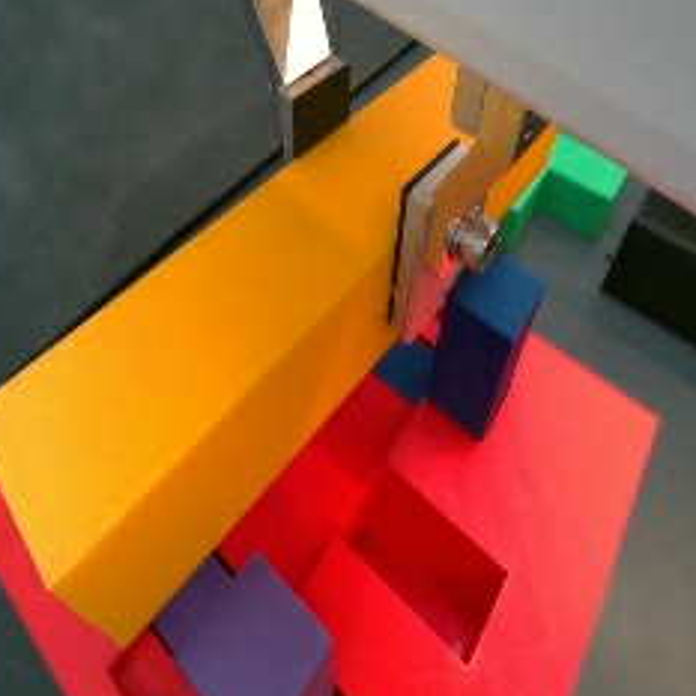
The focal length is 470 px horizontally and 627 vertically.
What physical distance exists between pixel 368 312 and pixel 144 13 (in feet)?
1.087

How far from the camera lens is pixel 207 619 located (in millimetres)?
125

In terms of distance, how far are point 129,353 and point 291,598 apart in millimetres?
68

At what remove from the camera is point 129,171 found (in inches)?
13.34

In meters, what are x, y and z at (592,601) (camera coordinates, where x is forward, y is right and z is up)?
(0.185, 0.096, -0.075)

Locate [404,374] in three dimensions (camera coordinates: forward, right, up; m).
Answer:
(0.249, 0.030, -0.011)

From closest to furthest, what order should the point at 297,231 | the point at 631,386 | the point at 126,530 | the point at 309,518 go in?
the point at 126,530 → the point at 297,231 → the point at 309,518 → the point at 631,386

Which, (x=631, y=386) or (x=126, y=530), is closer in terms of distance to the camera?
(x=126, y=530)

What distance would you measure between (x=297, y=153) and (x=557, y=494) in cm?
15.8

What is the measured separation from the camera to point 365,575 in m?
0.188

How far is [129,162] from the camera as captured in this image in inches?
13.35

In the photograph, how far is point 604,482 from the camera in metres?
0.211

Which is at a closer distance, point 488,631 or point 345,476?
point 488,631

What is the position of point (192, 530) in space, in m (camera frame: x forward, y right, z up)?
(0.103, -0.035, -0.031)

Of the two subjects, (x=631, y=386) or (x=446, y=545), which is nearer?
(x=446, y=545)

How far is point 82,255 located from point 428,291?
282 mm

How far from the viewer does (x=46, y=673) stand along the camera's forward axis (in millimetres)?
214

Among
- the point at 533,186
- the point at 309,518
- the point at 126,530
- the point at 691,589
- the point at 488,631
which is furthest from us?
the point at 533,186

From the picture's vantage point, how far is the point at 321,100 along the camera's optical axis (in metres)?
0.132

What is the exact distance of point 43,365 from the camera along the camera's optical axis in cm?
9.6

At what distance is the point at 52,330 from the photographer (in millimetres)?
306

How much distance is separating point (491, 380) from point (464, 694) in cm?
8.9

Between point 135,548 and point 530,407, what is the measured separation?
19.1cm
